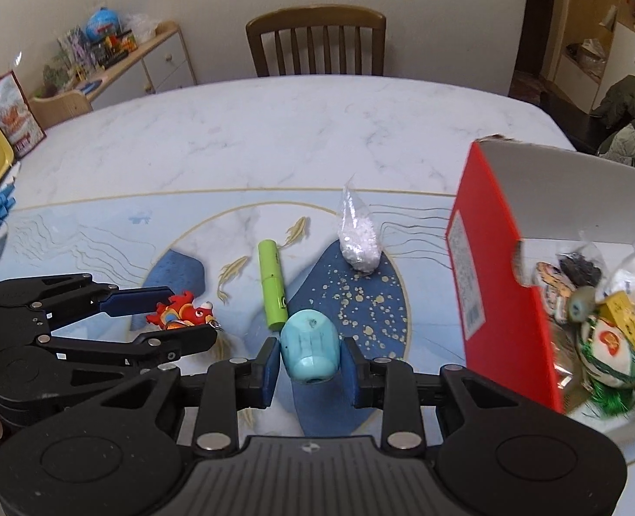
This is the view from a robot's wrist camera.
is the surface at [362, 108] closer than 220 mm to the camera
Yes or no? No.
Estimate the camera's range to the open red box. Approx. 174 mm.
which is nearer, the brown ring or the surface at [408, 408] There isn't a brown ring in this view.
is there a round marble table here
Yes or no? Yes.
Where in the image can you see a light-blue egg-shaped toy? [311, 348]
